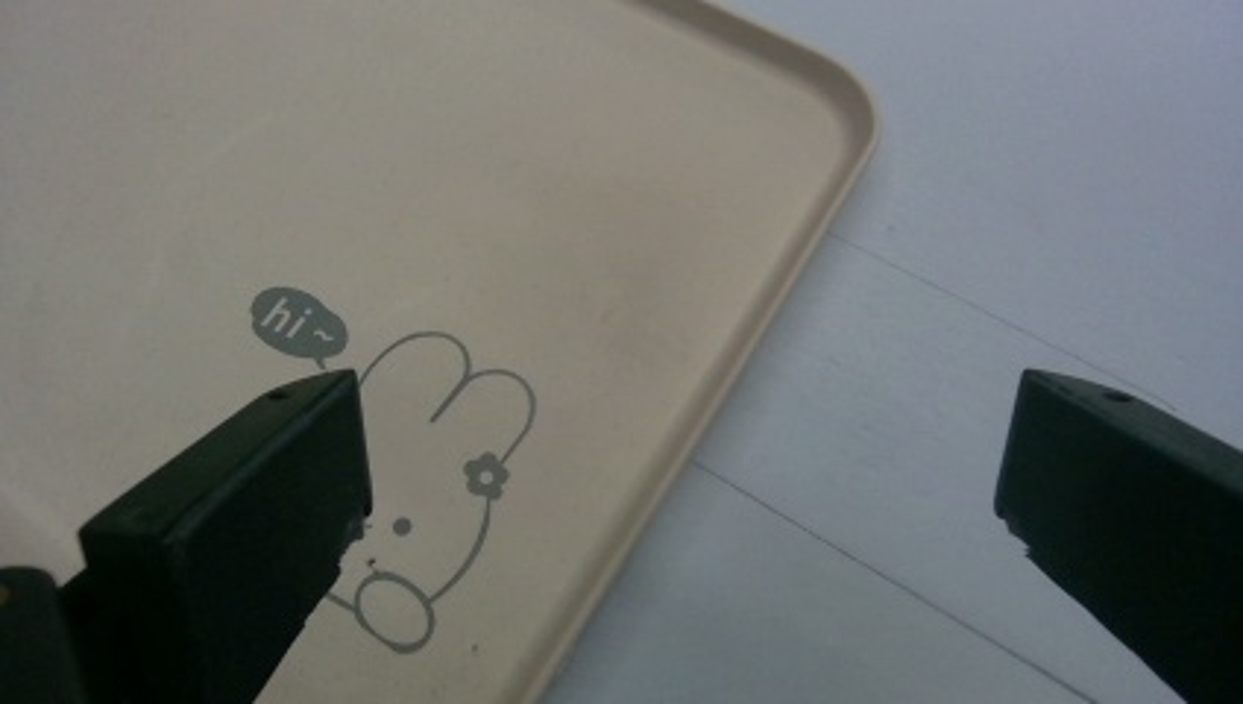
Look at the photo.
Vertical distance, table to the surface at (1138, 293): 0.0 cm
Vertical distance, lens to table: 16.5 cm
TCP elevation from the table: 6.1 cm
